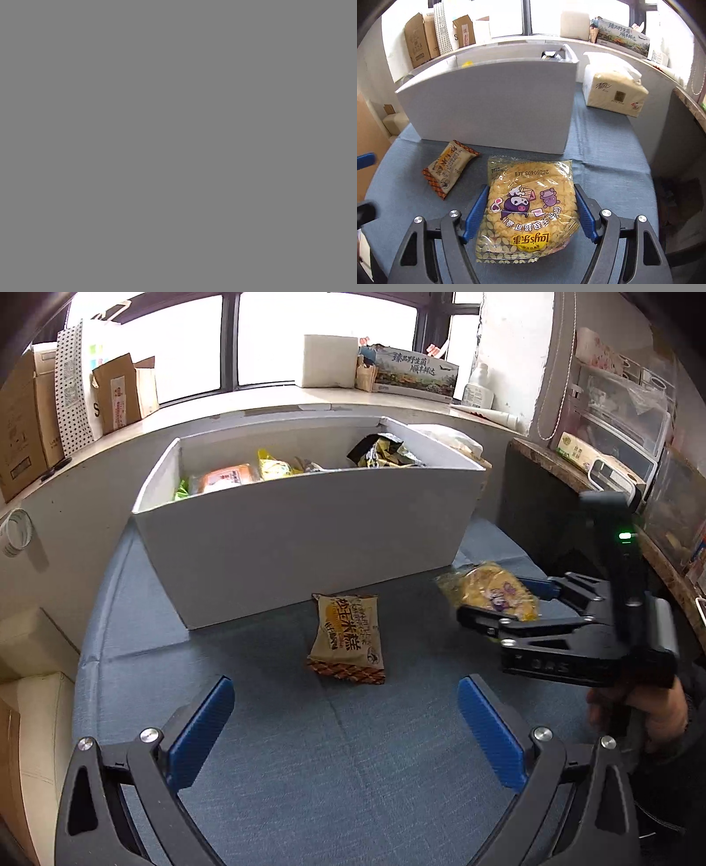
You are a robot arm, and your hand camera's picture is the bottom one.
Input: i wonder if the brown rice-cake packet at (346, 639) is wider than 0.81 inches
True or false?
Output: true
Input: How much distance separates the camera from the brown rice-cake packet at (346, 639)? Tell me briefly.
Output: I'd estimate 7.9 inches.
